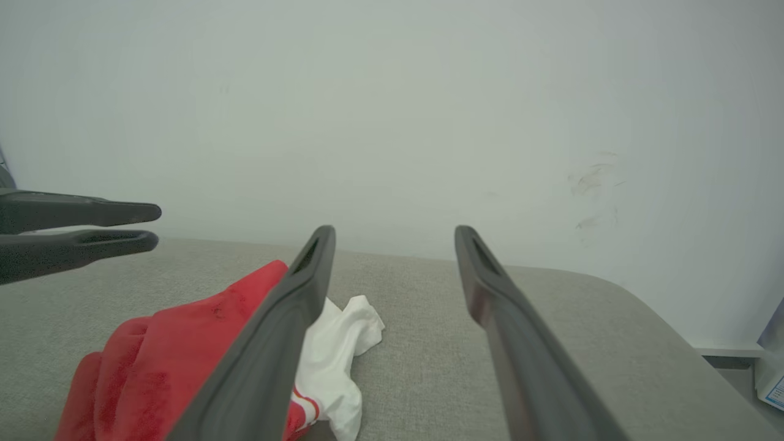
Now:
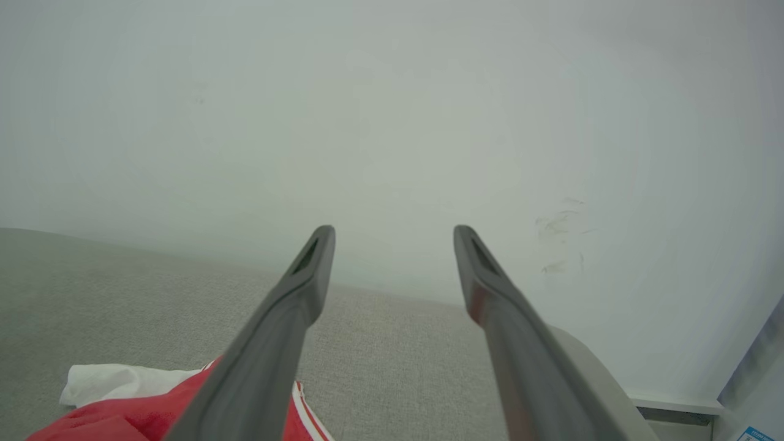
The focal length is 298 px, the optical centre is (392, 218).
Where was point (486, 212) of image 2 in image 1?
[517, 173]
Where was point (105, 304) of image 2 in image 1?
[171, 285]
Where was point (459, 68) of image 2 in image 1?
[481, 28]
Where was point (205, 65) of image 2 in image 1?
[226, 52]
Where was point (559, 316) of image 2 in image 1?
[596, 271]
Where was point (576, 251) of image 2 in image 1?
[610, 204]
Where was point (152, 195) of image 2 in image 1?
[187, 188]
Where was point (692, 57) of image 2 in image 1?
out of view
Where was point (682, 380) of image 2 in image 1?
[722, 325]
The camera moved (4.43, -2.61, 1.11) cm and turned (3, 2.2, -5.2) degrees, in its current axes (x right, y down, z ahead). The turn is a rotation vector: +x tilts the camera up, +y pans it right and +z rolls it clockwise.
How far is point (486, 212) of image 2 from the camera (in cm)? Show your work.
Same point in image 1: (517, 173)
Lens distortion: small
With the camera's turn undone = (517, 173) rotated by (-3, -2.2, 5.2) degrees = (506, 200)
Parallax in x = 506 − 486 = 20 px
Pixels from centre = 506 − 392 = 114 px
Depth = (focal length × move right − pixels from centre × move ahead) / parallax = (298 × 4.43 − 114 × 1.11) / 20 = (1320.14 − 126.54) / 20 = 1193.6 / 20 = 59.7 cm
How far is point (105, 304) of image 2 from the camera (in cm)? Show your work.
Same point in image 1: (171, 285)
Lens distortion: too large to triangulate
Depth by eye ≈ 34.2 cm
